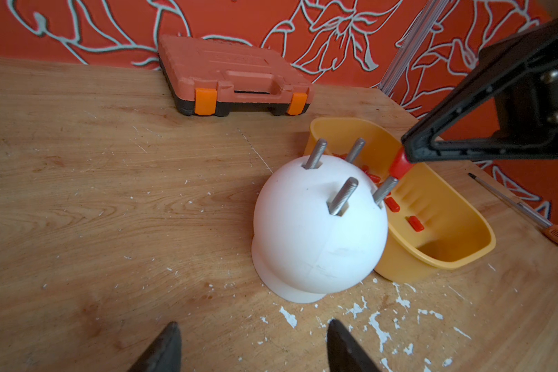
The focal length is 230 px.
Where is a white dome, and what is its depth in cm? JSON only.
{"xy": [314, 233], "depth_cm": 16.4}
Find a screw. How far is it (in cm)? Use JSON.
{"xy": [385, 190], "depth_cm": 16.9}
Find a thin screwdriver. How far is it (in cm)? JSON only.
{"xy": [527, 211], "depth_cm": 45.6}
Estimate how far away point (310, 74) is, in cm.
65.6
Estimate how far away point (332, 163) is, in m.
0.18
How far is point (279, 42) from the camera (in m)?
0.56
